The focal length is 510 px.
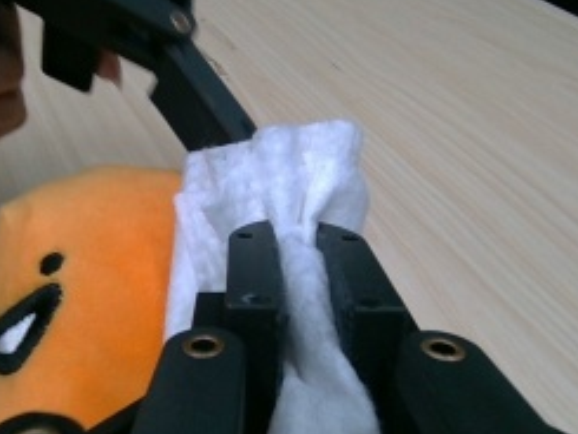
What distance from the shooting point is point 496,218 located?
0.957 ft

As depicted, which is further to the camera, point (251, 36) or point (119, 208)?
point (251, 36)

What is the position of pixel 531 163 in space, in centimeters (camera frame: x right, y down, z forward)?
(14.8, -3.2, 32.9)

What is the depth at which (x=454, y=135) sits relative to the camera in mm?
342

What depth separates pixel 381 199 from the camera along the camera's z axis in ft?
0.957

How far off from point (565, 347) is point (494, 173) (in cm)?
11.7

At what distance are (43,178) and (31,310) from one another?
0.206 meters

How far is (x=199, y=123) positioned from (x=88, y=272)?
0.207 ft

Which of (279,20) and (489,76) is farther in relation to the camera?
(279,20)

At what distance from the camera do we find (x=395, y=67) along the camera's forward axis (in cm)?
39.7

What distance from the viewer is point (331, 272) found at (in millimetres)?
90

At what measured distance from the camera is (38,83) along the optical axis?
33.8 cm

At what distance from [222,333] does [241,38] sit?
1.222 ft

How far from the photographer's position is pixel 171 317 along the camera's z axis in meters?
0.093

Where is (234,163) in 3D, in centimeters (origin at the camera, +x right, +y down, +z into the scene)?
(-1.4, -1.3, 12.6)

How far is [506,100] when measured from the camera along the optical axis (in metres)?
0.379

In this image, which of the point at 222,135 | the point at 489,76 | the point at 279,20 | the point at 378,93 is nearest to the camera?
the point at 222,135

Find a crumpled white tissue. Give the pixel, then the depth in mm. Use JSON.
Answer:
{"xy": [272, 175], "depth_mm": 121}
